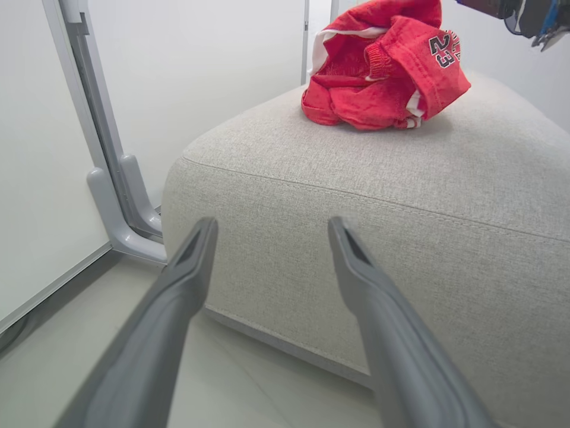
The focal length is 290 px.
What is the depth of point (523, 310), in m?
0.241
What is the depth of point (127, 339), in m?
0.060
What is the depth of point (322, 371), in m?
0.474
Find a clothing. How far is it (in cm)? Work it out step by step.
Location: (382, 66)
Opposite edges: (312, 65), (460, 65)
Size in the image = 460 - 312 = 148 px
True size: about 17.4 cm
Distance from the camera = focal length * true size / size in the image = 290 * 17.4 / 148 = 34.1 cm
